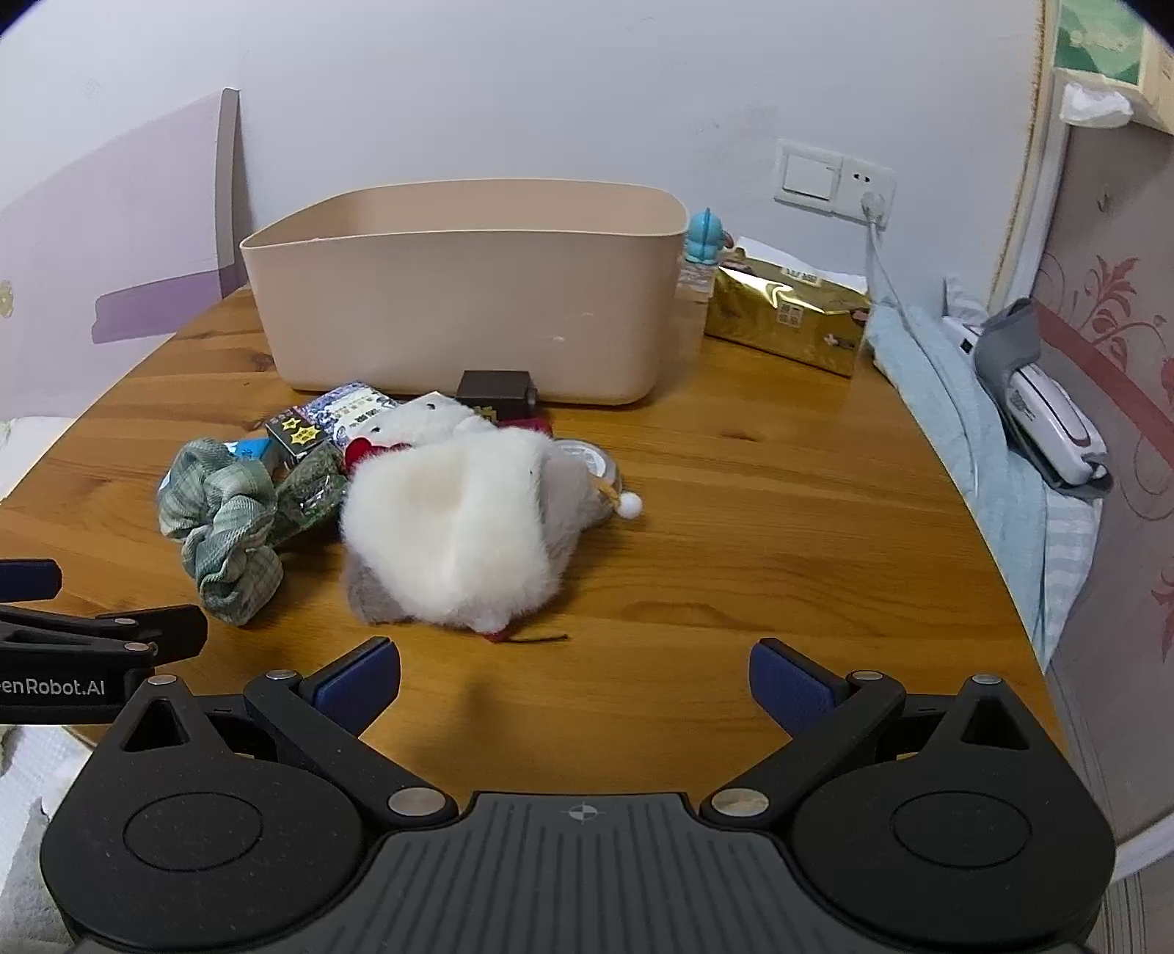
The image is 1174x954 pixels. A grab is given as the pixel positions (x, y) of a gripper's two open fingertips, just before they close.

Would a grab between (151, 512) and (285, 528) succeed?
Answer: Yes

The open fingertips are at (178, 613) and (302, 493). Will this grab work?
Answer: Yes

